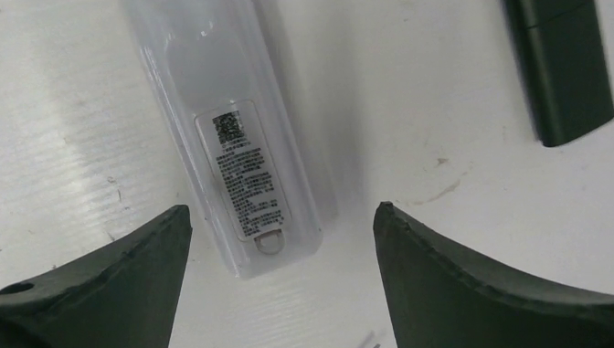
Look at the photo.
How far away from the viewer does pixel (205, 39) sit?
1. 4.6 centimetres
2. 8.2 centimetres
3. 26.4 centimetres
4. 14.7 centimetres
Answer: 4.
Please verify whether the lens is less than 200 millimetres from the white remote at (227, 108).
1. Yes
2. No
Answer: 1.
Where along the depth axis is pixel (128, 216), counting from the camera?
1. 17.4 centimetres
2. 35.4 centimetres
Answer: 1.
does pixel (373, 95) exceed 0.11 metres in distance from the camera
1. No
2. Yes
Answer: 2.
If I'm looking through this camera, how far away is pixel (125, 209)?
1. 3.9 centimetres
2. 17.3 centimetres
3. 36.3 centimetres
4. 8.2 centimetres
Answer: 2.
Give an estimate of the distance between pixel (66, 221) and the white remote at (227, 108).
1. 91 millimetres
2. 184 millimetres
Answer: 1.
